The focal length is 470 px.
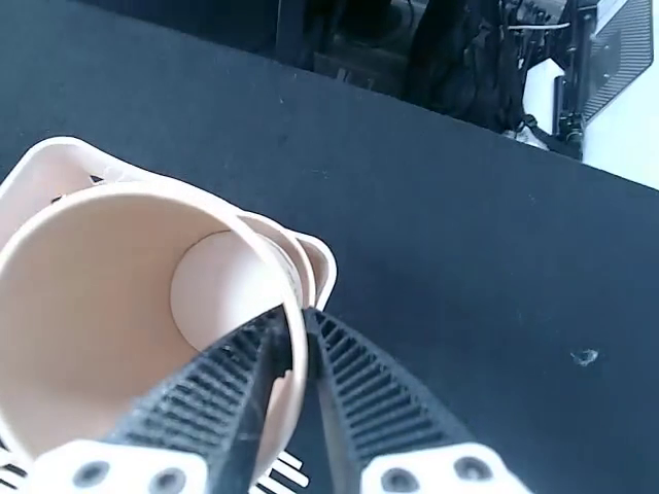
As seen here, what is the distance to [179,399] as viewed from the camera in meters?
0.092

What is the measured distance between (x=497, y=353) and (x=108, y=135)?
1.147 feet

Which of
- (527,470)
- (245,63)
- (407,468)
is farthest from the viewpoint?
(245,63)

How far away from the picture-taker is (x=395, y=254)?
1.210 feet

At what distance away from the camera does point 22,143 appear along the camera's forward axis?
1.219 feet

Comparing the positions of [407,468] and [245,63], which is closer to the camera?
[407,468]

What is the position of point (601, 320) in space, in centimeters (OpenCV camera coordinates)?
(21.6, 6.3, 36.5)

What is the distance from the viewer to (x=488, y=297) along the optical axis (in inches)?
14.31

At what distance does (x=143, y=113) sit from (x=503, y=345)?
340 mm

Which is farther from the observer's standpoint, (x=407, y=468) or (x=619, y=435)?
(x=619, y=435)

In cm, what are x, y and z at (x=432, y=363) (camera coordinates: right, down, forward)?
(8.0, 9.1, 34.4)

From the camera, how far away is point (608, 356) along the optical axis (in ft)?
1.169

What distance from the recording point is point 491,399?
0.339 metres

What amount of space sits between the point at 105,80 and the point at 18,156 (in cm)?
9.3

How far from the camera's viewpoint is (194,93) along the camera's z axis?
39.9 centimetres

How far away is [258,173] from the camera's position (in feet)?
1.249

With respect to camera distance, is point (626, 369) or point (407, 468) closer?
point (407, 468)

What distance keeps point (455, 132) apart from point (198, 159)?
0.221 m

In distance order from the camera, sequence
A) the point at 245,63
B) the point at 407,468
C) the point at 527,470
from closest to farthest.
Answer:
1. the point at 407,468
2. the point at 527,470
3. the point at 245,63

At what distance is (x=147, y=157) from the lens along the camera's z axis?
1.237ft

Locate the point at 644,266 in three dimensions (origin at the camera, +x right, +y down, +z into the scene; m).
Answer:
(0.262, 0.021, 0.383)

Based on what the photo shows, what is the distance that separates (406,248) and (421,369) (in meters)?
0.093

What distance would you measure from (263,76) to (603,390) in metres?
0.370
